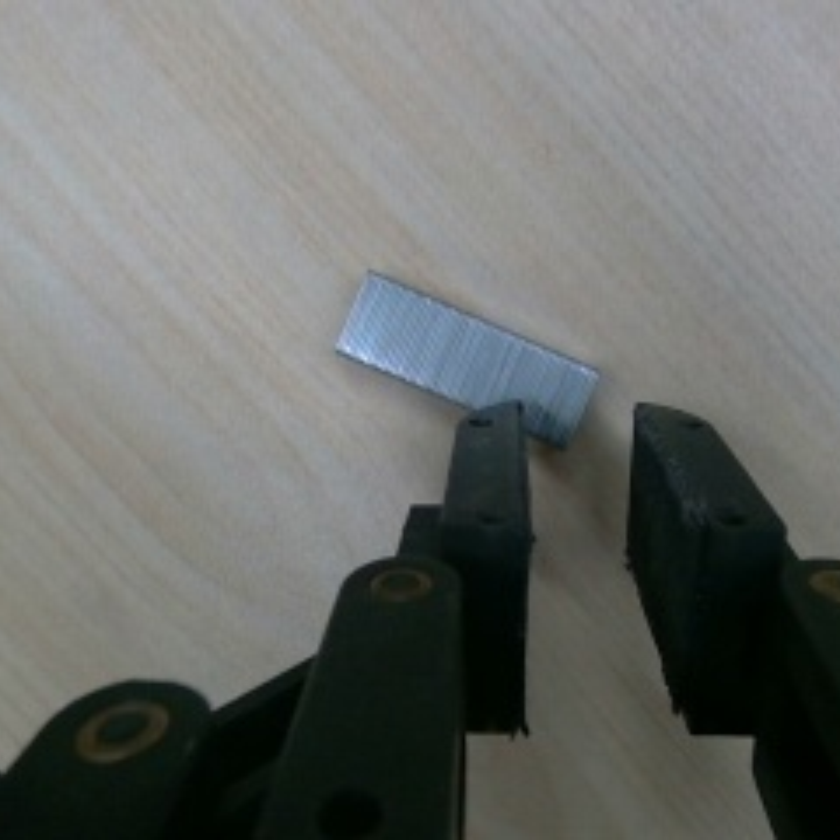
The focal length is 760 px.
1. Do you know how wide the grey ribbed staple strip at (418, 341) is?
1.2 centimetres.
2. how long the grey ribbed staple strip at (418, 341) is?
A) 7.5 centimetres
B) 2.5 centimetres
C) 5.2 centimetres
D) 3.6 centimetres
D
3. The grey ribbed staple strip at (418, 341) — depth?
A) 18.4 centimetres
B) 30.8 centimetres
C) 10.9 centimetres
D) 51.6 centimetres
C
